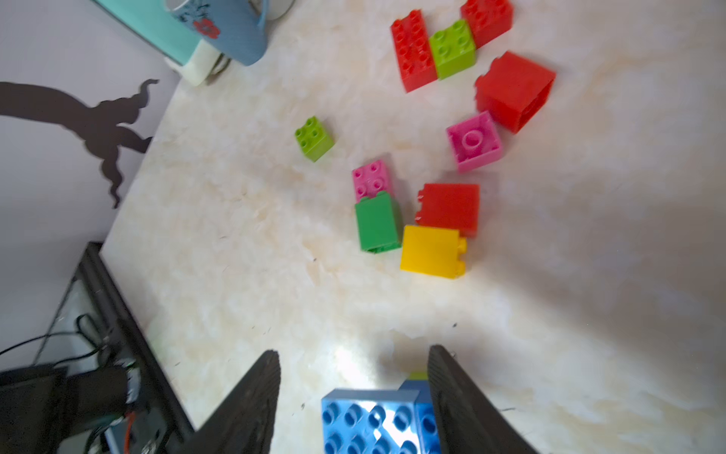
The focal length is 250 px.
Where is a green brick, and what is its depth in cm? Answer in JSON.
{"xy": [452, 41], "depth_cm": 22.1}
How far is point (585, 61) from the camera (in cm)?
19.1
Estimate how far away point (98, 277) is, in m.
0.46
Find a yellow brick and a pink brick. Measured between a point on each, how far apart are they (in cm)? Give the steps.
Yellow brick: at (435, 246), depth ≈ 18.3 cm
Pink brick: at (475, 140), depth ≈ 20.0 cm
Offset across the image ≈ 8.4 cm
Depth offset = 20.0 - 18.3 = 1.7 cm
Total distance = √(offset across the image² + depth offset²) = √(8.4² + 1.7²) = 8.6 cm
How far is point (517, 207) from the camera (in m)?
0.19
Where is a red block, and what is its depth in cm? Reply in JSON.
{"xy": [512, 89], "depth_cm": 18.0}
